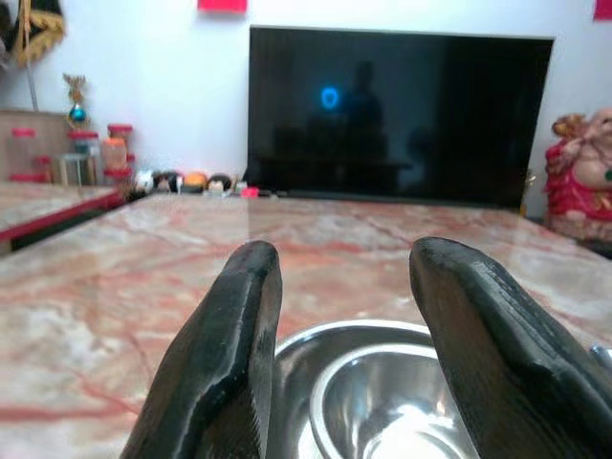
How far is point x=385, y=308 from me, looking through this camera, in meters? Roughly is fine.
0.41 meters, roughly.
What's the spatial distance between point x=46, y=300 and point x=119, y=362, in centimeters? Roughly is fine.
About 15 centimeters apart.
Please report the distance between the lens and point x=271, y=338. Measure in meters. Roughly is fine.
Looks like 0.08 meters.
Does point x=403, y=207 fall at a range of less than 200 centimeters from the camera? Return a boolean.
true
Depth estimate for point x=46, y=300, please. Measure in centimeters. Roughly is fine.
It's 40 centimeters away.
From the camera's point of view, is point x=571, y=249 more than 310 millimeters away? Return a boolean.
true
